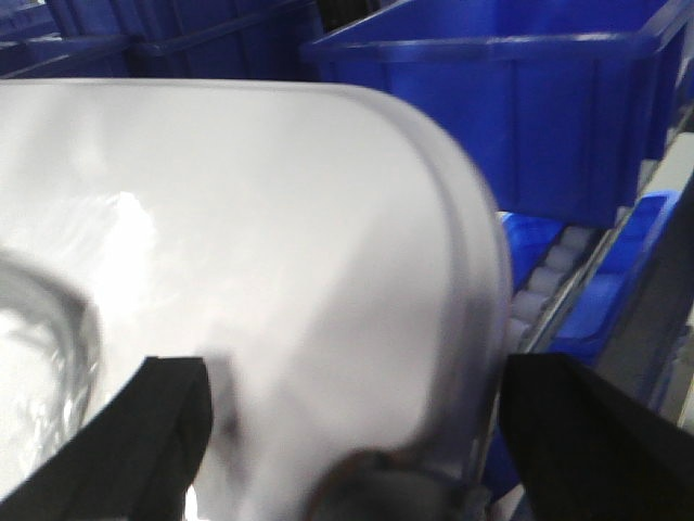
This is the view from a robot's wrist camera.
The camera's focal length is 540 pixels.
From the viewpoint of this photo, the blue crate @ 542,98 is 43.0 cm away.
The camera sees the spot at pixel 570,304 at a depth of 43.7 cm.
When the spot at pixel 362,286 and the spot at pixel 245,201 are compared by camera distance, the farther is the spot at pixel 245,201.
